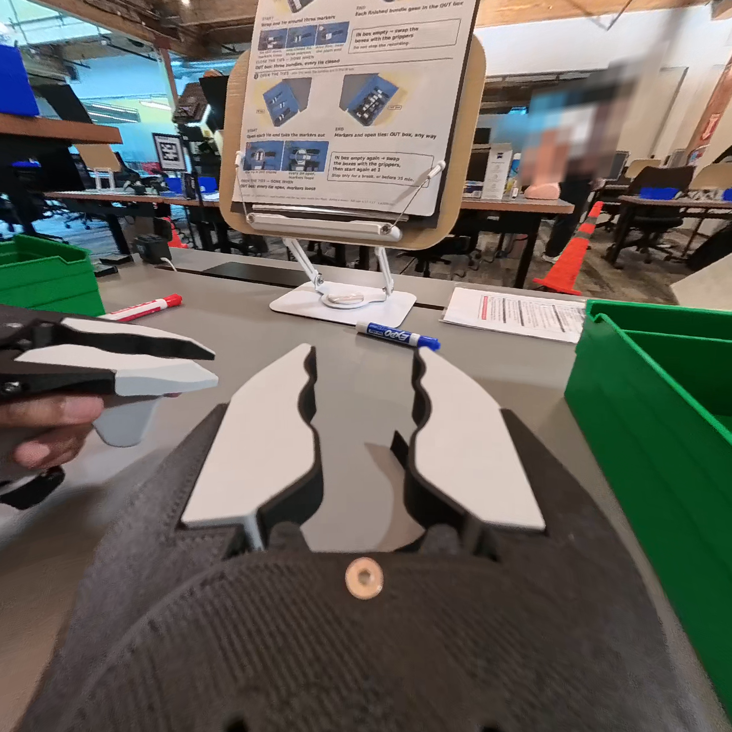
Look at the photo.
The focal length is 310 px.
The 3D distance between the red marker at [144, 307] and the blue marker at [398, 336] comes to 38.9 cm.
The distance between the lens and the red marker at [144, 307] is 47.0 cm.
Of the spot at pixel [117, 465] and the blue marker at [398, 336], the one farther from the camera is the blue marker at [398, 336].
The nearer to the camera, of the instruction sheet at [348, 103] and the white stand at [342, 303], is the instruction sheet.
The estimated depth of the spot at pixel [283, 304] from the camera is 51.8 cm.
